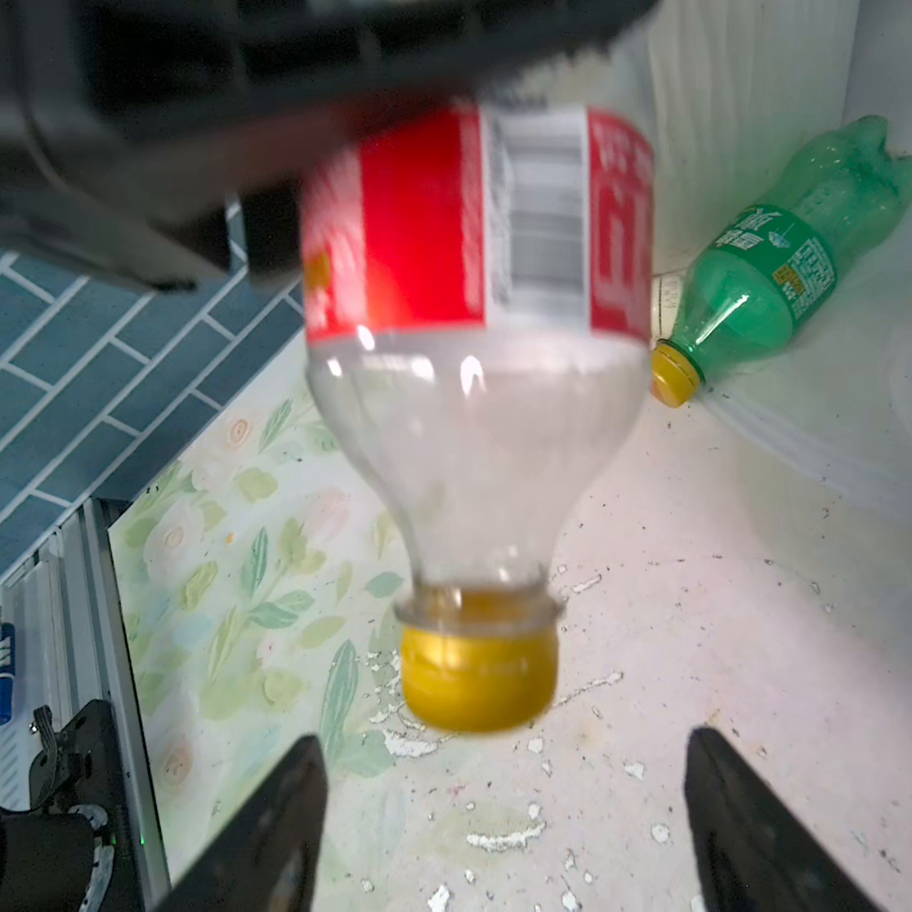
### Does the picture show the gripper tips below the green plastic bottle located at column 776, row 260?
yes

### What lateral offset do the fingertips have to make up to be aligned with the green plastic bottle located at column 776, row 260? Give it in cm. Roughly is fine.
13cm to the right

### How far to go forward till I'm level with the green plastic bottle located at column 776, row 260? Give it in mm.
206mm

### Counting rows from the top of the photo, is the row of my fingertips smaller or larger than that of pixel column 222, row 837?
smaller

